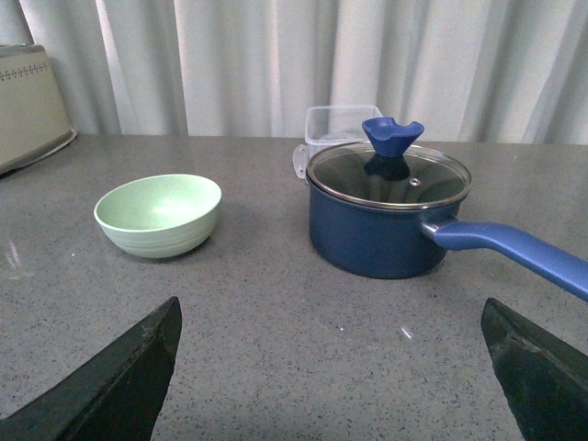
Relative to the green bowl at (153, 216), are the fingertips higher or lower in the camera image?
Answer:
lower
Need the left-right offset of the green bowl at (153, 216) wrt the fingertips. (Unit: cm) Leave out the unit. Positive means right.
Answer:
-18.3
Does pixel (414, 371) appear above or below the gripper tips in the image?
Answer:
below
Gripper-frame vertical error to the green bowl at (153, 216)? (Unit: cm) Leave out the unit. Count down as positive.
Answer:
14.8
